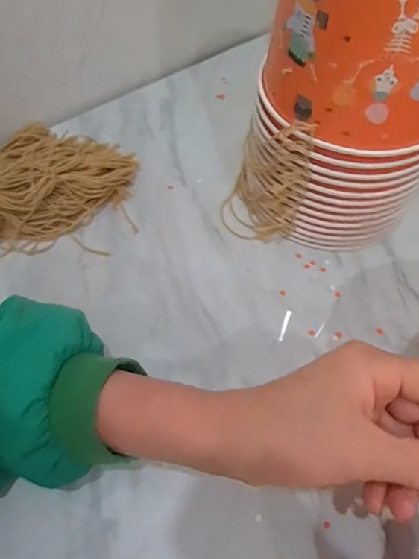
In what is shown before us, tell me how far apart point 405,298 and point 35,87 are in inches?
16.43

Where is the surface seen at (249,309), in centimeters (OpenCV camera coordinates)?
(3.5, 2.6, 41.4)

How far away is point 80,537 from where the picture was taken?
330 millimetres

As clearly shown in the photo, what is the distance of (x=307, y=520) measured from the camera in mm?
327

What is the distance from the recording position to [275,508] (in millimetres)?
331

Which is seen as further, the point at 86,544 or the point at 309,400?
the point at 86,544

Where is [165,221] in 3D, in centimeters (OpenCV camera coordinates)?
(-4.2, -5.6, 46.7)

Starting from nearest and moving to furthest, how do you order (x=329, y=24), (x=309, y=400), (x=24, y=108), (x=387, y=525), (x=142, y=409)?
1. (x=309, y=400)
2. (x=142, y=409)
3. (x=329, y=24)
4. (x=387, y=525)
5. (x=24, y=108)

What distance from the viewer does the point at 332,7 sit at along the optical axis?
0.930 feet

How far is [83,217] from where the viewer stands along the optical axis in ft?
1.513

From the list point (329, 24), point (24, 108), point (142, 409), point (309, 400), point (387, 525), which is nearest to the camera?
point (309, 400)

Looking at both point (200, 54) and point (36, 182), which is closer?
point (36, 182)

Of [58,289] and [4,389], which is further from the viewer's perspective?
[58,289]

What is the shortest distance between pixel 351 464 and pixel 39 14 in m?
0.455

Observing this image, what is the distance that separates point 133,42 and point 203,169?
16.2cm

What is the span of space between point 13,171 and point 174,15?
0.252 metres

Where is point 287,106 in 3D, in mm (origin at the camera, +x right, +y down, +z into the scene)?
(58, -128, 352)

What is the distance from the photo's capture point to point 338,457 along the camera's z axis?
0.711 feet

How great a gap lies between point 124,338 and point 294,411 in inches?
8.11

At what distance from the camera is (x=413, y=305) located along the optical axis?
1.373ft

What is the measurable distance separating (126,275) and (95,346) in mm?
127

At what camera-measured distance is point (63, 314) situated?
31.3 cm

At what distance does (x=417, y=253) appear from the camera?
0.451 m
